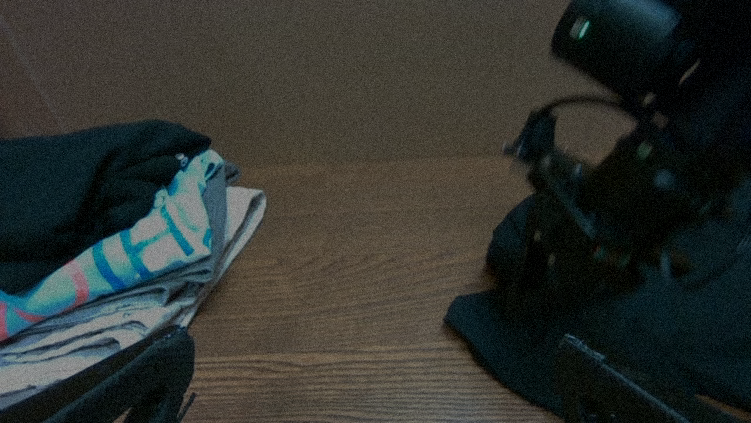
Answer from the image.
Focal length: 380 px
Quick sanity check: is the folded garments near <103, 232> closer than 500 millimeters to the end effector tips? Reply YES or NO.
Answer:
YES
